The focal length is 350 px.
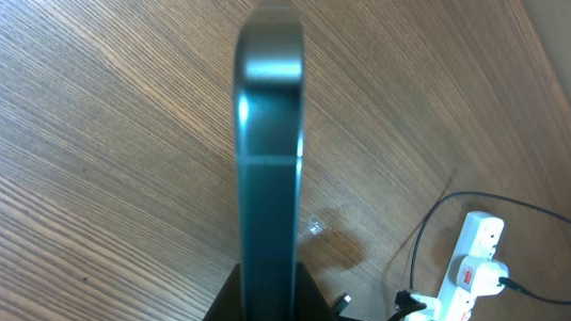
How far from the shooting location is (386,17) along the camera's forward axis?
37.7 cm

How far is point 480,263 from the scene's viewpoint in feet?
1.550

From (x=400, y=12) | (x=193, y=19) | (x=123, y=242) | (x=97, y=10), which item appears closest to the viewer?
(x=97, y=10)

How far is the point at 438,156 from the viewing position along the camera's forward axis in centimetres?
45.9

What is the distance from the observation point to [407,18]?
387 mm

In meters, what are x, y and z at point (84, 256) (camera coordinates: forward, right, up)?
(0.311, -0.186, -0.089)

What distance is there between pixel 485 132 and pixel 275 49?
0.515m

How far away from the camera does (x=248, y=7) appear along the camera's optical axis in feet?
1.037

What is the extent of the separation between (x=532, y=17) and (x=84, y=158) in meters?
0.561

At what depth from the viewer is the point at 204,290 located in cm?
37.0

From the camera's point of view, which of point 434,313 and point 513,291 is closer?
point 434,313

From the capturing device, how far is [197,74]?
1.026 ft

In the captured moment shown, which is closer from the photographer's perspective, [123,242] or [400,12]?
[123,242]

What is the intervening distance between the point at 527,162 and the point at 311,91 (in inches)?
15.46

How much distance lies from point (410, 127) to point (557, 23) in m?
0.242

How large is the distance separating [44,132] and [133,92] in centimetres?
7.8

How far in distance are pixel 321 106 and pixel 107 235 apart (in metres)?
0.248

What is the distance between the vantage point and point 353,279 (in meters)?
0.453

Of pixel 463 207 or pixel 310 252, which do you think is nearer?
pixel 310 252

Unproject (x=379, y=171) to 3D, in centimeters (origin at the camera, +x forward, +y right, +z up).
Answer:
(42.5, 11.4, -1.3)

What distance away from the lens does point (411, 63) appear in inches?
15.93

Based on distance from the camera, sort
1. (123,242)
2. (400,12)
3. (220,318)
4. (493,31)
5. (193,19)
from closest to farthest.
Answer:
(220,318), (193,19), (123,242), (400,12), (493,31)

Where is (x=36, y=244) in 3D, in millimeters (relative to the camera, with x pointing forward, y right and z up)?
(293, -218, -74)
